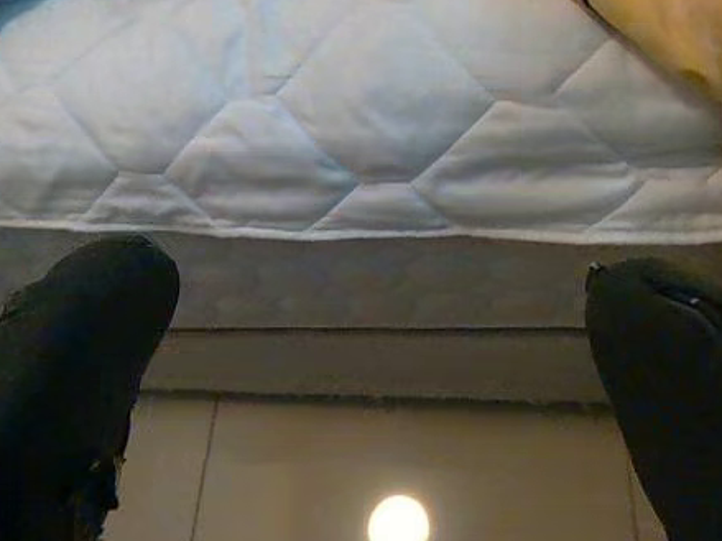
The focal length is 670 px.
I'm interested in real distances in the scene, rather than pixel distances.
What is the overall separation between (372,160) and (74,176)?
236mm

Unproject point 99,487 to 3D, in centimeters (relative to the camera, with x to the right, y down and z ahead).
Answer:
(-2.9, 2.4, 7.5)

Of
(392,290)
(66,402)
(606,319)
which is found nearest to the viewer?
(66,402)

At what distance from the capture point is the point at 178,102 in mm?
464

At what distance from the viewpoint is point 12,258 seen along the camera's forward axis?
0.60m

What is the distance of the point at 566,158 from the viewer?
1.353 feet

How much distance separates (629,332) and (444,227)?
0.38m

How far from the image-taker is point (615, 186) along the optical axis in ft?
1.36

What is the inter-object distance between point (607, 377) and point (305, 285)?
1.582ft

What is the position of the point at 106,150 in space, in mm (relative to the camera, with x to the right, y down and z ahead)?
(-190, -90, 486)

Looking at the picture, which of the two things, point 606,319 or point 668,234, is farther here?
point 668,234

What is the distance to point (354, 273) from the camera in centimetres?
54.4

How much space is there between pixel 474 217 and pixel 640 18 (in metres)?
0.15

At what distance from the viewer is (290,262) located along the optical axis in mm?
538

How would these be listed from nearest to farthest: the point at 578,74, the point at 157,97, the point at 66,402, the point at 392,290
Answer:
the point at 66,402 → the point at 578,74 → the point at 157,97 → the point at 392,290

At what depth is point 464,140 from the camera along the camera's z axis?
0.42 m

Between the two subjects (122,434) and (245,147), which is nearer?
(122,434)

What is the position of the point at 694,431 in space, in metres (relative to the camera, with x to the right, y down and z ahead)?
(0.036, 0.017, 0.077)

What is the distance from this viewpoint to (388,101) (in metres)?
0.42

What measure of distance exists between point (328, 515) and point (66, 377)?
83.4cm

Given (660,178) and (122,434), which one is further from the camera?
(660,178)

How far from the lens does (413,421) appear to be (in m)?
0.87

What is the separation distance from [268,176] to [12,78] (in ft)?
0.77
